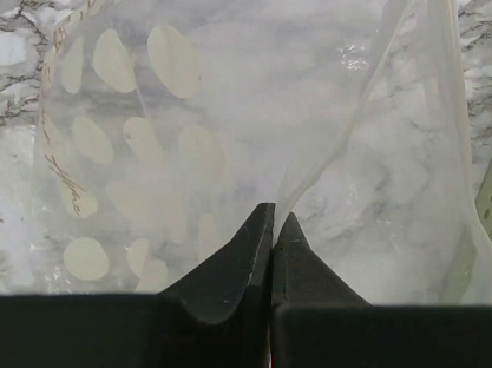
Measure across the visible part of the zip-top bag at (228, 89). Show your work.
True span ≈ 30.5 cm
Endpoints: (43, 89), (464, 89)
Span in pixels = 464 - 43 = 421 px
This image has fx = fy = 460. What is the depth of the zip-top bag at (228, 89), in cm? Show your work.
Depth = focal length × true span / span in pixels = 460 × 30.5 / 421 = 33.3 cm
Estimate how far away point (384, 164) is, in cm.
35.4
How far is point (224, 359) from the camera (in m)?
0.050
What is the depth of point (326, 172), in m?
0.346
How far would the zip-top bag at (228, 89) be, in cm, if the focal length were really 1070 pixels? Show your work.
Depth = focal length × true span / span in pixels = 1070 × 30.5 / 421 = 77.5 cm
